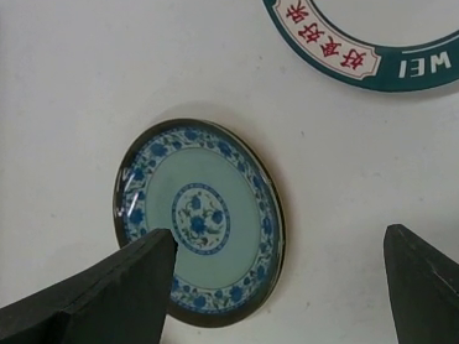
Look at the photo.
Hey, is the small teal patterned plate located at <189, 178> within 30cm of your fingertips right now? Yes.
